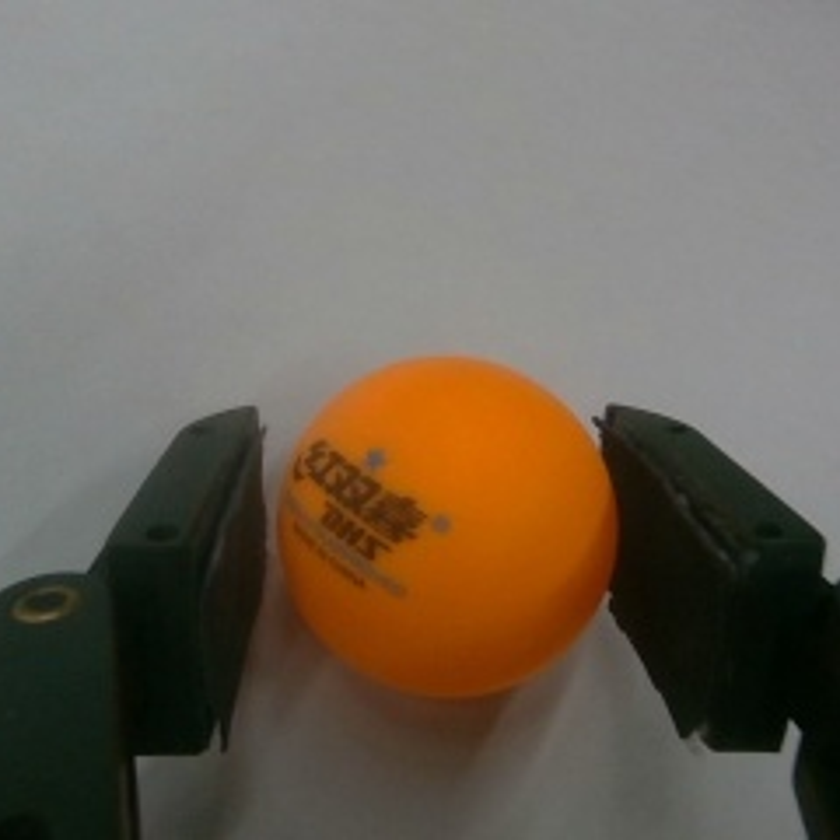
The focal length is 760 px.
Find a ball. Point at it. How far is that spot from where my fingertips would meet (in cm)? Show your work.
Where the fingertips would meet: pixel (426, 463), depth ~ 11.2 cm
Ball: pixel (446, 526), depth ~ 6.6 cm
Forward = object depth - fingertip depth = 6.6 - 11.2 = -4.6 cm
Right of the fingertips ~ -0.3 cm
Down from the fingertips ~ 0.3 cm
Distance = sqrt(forward**2 + right**2 + down**2) = sqrt((-4.6)**2 + (-0.3)**2 + 0.3**2) = 4.6 cm
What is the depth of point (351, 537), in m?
0.068
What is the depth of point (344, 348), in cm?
12.9
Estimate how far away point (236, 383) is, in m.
0.122
